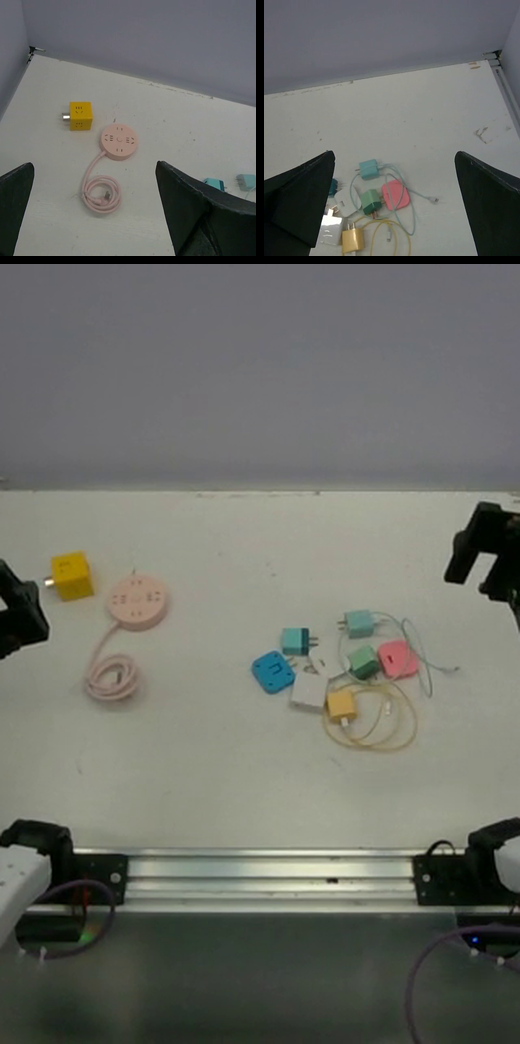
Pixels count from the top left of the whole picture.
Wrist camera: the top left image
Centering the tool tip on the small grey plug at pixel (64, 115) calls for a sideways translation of 10.8 cm left.
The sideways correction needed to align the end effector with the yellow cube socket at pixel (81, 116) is 5.8 cm left.
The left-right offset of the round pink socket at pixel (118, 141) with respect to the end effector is 4.1 cm right.
